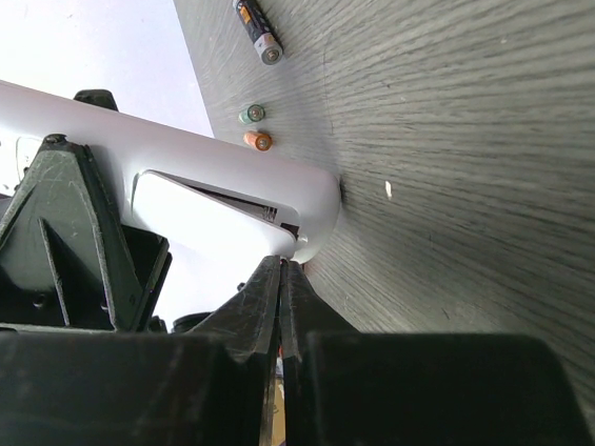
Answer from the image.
How far away does point [439, 413] sit from the point where this was shot? Answer in centimetres. The camera is 3 centimetres from point [439, 413].
How far away does point [158, 311] sit from the point where this was shot? Answer in centimetres. The camera is 78 centimetres from point [158, 311].
How far away does point [554, 147] sit from the point where this was shot? Answer in centimetres. The camera is 6 centimetres from point [554, 147].
How far away does point [504, 346] sit from the point where this was shot? Answer in centimetres. The camera is 4 centimetres from point [504, 346].
